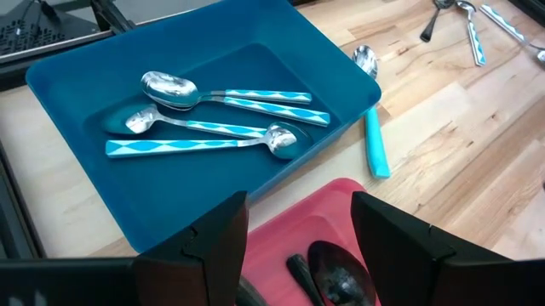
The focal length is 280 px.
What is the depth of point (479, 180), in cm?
33.2
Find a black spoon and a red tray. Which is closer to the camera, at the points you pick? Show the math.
Black spoon: at (341, 276), depth ≈ 23.6 cm
Red tray: at (317, 220), depth ≈ 26.9 cm
Compare the depths: 23.6 < 26.9
Closer: black spoon
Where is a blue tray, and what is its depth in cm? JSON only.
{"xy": [241, 43], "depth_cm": 34.8}
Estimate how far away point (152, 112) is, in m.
0.27
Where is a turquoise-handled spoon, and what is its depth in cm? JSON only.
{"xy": [288, 141], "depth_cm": 29.0}
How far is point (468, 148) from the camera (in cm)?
35.4
